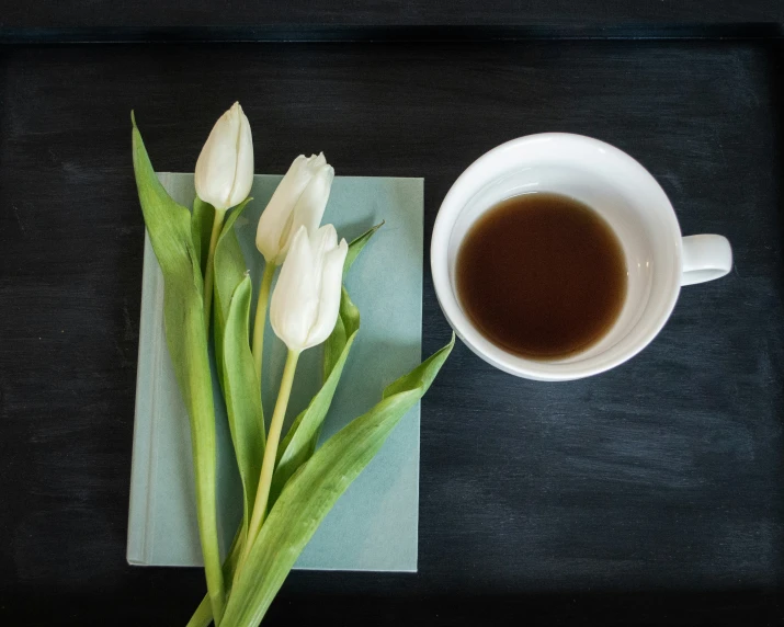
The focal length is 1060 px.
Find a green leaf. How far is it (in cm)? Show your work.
Location: (184, 346)
Edge pixels: (132, 114), (219, 614)
Size in the image = sqrt((219 - 132)^2 + (614 - 114)^2) = 508 px
True size ≈ 24.7 cm
Depth = focal length * true size / size in the image = 1060 * 24.7 / 508 = 51.5 cm
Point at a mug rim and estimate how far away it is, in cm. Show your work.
Location: (452, 299)
Edge pixels: (476, 159), (590, 374)
Size in the image = sqrt((590 - 476)^2 + (374 - 159)^2) = 243 px
True size ≈ 11.2 cm
Depth = focal length * true size / size in the image = 1060 * 11.2 / 243 = 48.9 cm
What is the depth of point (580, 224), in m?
0.547
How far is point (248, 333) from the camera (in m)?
0.530
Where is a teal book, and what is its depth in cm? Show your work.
Location: (361, 387)
Edge pixels: (200, 565), (407, 180)
Size in the image = sqrt((407 - 200)^2 + (565 - 180)^2) = 437 px
True size ≈ 22.4 cm
Depth = focal length * true size / size in the image = 1060 * 22.4 / 437 = 54.3 cm
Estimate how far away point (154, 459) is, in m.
0.538
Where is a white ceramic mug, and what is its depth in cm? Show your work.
Location: (614, 205)
Edge pixels: (445, 201), (726, 273)
Size in the image = sqrt((726 - 445)^2 + (273 - 201)^2) = 290 px
True size ≈ 13.9 cm
Depth = focal length * true size / size in the image = 1060 * 13.9 / 290 = 50.8 cm
